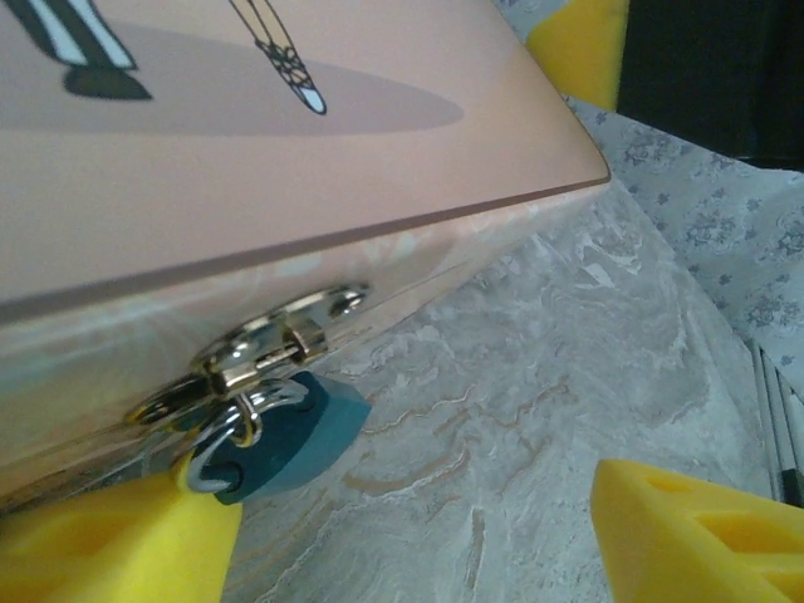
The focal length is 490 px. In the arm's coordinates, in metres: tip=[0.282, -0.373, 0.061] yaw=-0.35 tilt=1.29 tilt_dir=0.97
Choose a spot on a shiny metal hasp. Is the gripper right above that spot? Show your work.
Shiny metal hasp: at (270, 346)
Spot straight below the gripper: (290, 537)
Offset right in the picture: about -0.041 m
Offset up in the picture: about -0.001 m
Picture right, in the arm's axes = (cos(yaw), sin(yaw)) = (cos(-0.35), sin(-0.35)) = (0.939, -0.343)
Picture up, in the arm's axes = (-sin(yaw), cos(yaw)) = (0.343, 0.939)
Move = offset right * picture right + offset up * picture up = -0.041 * (0.939, -0.343) + (-0.001) * (0.343, 0.939) = (-0.039, 0.013) m
Target = tip + move = (0.282, -0.373) + (-0.039, 0.013) = (0.243, -0.360) m
Length of the move = sqrt((-0.039)^2 + 0.013^2) = 0.041 m
Lined up (within 0.02 m)? 0.041 >= 0.02, so no
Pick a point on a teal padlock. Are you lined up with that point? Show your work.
Teal padlock: at (300, 434)
Spot straight below the gripper: (290, 537)
Offset right in the picture: about -0.024 m, after correcting for the viewing angle (in raw pixels, the point is right of the landing spot)
Offset up in the picture: about 0.002 m
Picture right, in the arm's axes = (cos(yaw), sin(yaw)) = (cos(-0.35), sin(-0.35)) = (0.939, -0.343)
Picture up, in the arm's axes = (-sin(yaw), cos(yaw)) = (0.343, 0.939)
Move = offset right * picture right + offset up * picture up = -0.024 * (0.939, -0.343) + 0.002 * (0.343, 0.939) = (-0.022, 0.010) m
Target = tip + move = (0.282, -0.373) + (-0.022, 0.010) = (0.260, -0.363) m
Length of the move = sqrt((-0.022)^2 + 0.010^2) = 0.024 m
Lined up (within 0.02 m)? 0.024 >= 0.02, so no
